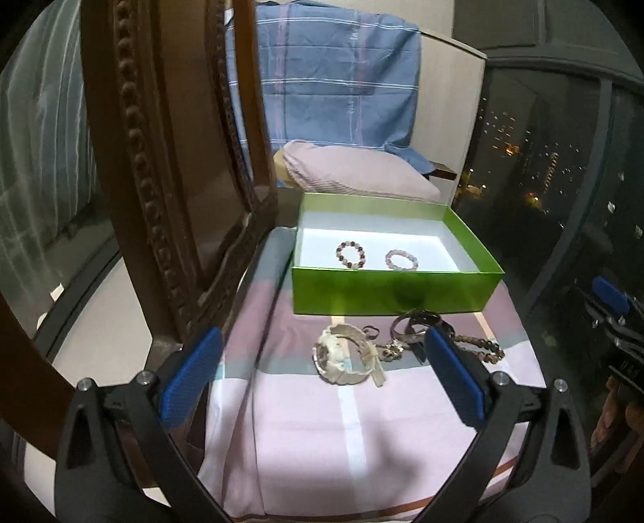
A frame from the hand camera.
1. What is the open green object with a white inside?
A shallow box
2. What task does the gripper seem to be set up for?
Sorting jewellery into a container
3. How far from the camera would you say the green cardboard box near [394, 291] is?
Roughly 0.270 metres.
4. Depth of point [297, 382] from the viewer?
0.217 metres from the camera.
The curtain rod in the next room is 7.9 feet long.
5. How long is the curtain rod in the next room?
7.9 feet
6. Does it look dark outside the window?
Yes, it looks dark
